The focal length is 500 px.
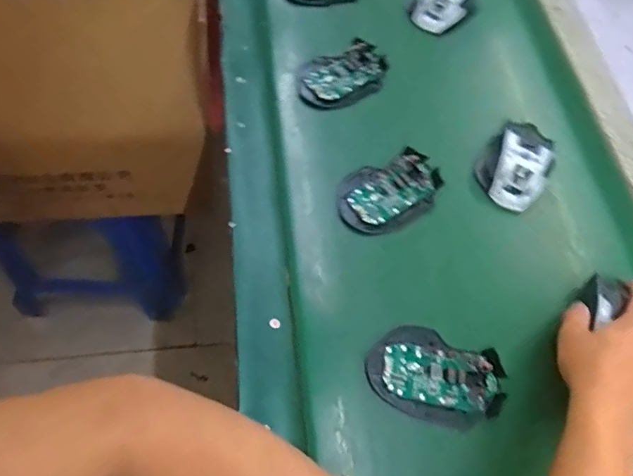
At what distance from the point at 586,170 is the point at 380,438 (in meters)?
0.380

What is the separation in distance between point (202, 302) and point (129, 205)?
0.548 metres

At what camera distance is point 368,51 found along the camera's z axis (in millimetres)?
601

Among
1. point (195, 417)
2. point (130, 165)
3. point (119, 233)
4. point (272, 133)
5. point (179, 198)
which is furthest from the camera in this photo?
point (119, 233)

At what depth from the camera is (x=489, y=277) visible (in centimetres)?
57.9

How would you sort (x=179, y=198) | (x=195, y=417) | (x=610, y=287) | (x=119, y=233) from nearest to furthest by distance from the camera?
(x=195, y=417) < (x=610, y=287) < (x=179, y=198) < (x=119, y=233)

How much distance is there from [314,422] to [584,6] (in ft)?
2.328

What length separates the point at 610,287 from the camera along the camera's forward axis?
1.545 ft

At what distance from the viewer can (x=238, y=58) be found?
57.5cm

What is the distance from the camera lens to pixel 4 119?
1.950 ft

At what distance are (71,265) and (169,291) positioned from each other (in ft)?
0.731

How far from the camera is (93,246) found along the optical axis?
3.356 ft

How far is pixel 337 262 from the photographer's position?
571 millimetres

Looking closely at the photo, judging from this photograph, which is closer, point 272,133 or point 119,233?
point 272,133

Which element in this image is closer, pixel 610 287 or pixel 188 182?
pixel 610 287

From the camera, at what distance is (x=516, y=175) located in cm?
53.3

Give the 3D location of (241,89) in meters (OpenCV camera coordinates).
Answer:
(-0.083, -0.165, 0.552)

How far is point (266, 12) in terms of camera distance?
629 millimetres

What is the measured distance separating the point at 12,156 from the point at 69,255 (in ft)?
1.370

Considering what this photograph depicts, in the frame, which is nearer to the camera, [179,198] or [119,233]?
[179,198]

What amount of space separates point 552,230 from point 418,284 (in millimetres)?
158

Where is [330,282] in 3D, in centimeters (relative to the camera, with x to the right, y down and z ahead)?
(1.6, 4.8, 55.8)

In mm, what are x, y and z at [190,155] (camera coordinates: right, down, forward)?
(-181, -118, 713)
